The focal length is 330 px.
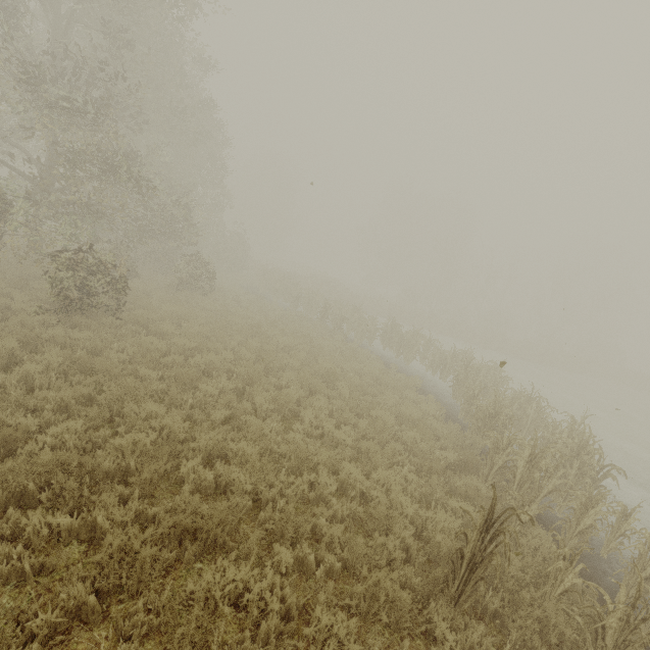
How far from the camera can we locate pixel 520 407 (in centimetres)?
1228

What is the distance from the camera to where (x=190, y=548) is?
168 inches

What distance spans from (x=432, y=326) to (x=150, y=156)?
26.7 metres

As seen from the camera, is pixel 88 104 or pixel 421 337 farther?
pixel 421 337

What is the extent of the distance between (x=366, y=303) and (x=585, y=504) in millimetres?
26323

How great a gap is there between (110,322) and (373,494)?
9.06m

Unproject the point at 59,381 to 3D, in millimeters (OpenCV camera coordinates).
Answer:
(-5325, 1122, 6566)

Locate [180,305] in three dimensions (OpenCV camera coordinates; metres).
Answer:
(-5.98, -0.81, 13.49)

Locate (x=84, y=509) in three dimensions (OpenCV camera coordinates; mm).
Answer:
(-3036, 2326, 4127)

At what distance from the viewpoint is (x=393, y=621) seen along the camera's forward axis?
4.14 m

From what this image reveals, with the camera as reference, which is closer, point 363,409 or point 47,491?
point 47,491

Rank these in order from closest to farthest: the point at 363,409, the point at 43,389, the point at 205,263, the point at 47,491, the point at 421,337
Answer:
1. the point at 47,491
2. the point at 43,389
3. the point at 363,409
4. the point at 205,263
5. the point at 421,337

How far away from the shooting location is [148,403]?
6.45 meters

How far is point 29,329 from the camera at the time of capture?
27.4 feet

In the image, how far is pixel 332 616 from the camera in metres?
3.49

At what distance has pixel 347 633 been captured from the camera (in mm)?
3758

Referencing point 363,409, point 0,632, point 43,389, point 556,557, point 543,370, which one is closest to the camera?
point 0,632

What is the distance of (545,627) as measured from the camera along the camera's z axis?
14.3ft

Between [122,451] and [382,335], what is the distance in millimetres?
15507

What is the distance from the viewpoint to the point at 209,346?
1064cm

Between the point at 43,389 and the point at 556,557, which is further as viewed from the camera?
the point at 43,389

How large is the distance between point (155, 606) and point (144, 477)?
5.13 ft
